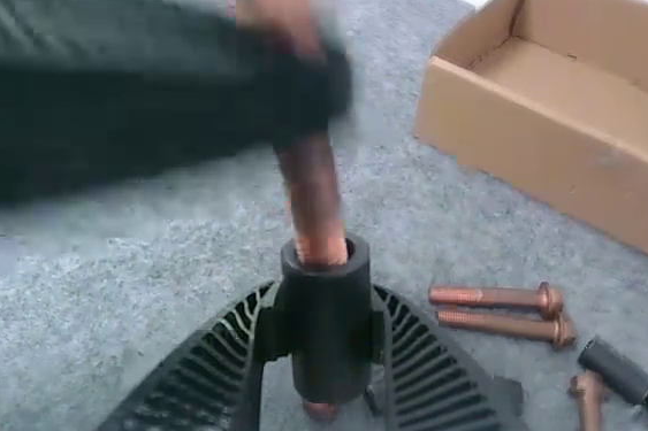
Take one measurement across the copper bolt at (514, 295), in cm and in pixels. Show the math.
True size ≈ 6.2 cm
Edges: (452, 287), (563, 303)
Apparent size = sqrt((563 - 452)^2 + (303 - 287)^2) = 112 px
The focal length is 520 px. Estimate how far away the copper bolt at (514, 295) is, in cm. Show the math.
Depth = focal length * true size / apparent size = 520 * 6.2 / 112 = 28.8 cm
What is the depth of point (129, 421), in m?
0.080
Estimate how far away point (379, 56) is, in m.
0.459
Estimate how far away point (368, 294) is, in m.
0.122
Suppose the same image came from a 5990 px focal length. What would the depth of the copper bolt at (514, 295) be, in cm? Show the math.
Depth = focal length * true size / apparent size = 5990 * 6.2 / 112 = 331.6 cm
